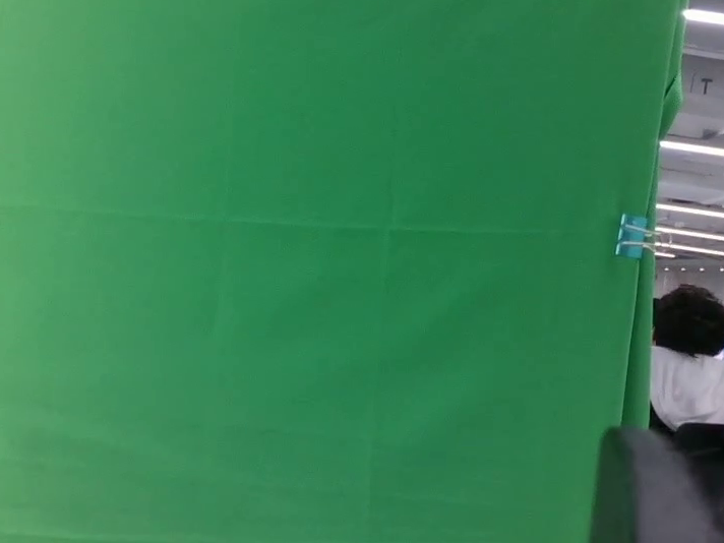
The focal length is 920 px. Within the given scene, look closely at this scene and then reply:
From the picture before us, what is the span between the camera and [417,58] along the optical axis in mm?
747

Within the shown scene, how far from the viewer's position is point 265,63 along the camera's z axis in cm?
74.9

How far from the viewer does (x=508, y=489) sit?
73.9 cm

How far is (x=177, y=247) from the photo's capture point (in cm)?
74.7

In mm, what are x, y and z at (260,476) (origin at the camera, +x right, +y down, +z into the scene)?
(-80, 163, 740)

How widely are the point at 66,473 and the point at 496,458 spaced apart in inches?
13.45

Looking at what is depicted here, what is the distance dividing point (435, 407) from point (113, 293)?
27.4 cm

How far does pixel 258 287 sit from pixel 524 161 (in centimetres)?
23.8

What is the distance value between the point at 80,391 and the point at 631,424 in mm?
446

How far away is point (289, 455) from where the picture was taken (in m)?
0.74

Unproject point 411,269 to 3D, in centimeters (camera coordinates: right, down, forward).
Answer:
(4.0, -0.1, 74.5)

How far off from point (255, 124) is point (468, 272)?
0.21m

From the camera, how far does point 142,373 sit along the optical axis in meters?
0.74

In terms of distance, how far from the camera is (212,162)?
2.455 feet

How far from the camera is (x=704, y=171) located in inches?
226.18

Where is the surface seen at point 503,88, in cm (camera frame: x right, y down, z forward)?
(11.5, -14.9, 74.5)

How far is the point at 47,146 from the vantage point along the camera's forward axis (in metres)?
0.75

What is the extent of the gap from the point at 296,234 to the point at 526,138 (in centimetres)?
20.2
